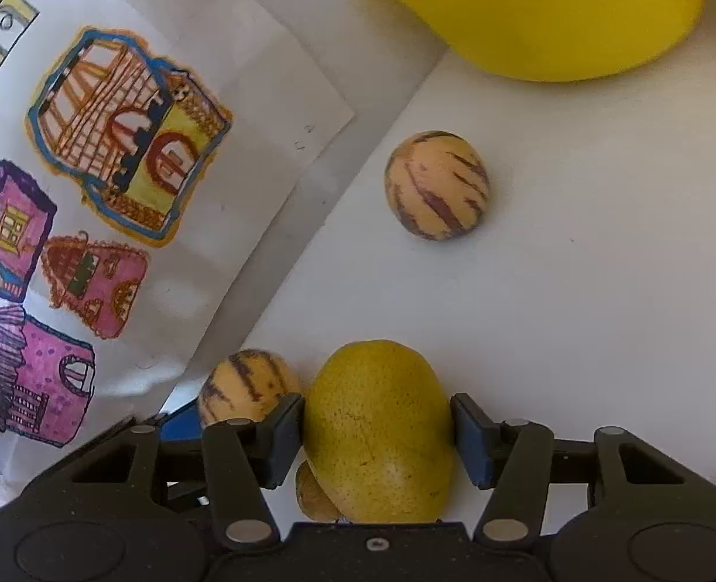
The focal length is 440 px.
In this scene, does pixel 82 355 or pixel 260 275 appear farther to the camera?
pixel 260 275

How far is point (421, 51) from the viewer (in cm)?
27.0

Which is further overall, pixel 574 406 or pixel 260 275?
pixel 260 275

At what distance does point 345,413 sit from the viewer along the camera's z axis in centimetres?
12.1

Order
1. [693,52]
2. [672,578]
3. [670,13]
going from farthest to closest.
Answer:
1. [693,52]
2. [670,13]
3. [672,578]

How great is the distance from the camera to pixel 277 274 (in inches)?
10.26

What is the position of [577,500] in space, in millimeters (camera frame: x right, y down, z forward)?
(71, 68, 118)

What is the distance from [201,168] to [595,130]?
19.6 centimetres

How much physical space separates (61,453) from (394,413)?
20.8 cm

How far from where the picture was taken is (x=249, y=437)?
0.100m

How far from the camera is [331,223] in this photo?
0.865ft

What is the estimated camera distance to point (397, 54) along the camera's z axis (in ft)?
0.854

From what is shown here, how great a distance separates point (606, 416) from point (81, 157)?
0.242 meters

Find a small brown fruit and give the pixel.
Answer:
(315,493)

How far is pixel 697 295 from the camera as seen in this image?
0.124 meters

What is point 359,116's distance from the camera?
0.852ft

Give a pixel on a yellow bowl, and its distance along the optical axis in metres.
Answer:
[578,24], 0.142 metres

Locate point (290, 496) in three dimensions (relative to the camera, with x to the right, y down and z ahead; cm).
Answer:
(-3.3, 9.8, 19.2)

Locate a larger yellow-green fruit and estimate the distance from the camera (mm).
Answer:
[379,434], 118 mm
